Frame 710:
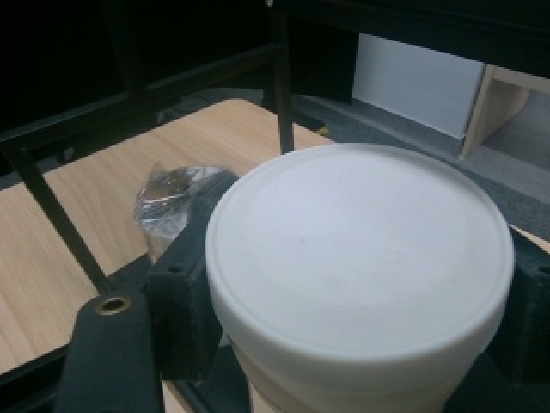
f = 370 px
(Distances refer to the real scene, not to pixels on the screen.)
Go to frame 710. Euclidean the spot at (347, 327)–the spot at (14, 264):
0.35 m
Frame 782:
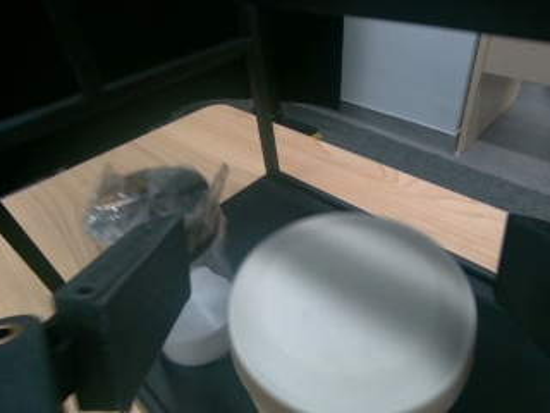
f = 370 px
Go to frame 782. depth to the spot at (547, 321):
0.08 m
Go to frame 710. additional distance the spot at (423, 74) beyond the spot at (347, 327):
1.41 m
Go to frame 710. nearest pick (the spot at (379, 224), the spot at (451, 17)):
the spot at (379, 224)
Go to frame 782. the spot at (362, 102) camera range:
1.73 m
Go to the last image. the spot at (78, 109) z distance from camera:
0.21 m
